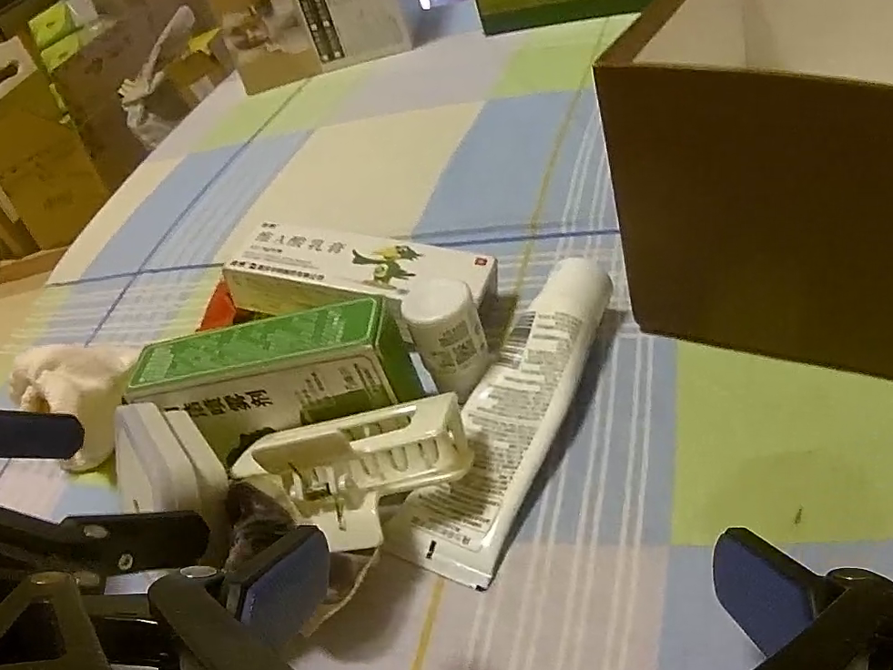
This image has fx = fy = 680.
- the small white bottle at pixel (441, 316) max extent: 5 cm
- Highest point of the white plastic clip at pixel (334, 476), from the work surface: 5 cm
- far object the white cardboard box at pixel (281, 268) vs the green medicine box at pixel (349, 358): the white cardboard box
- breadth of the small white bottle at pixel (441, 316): 3 cm
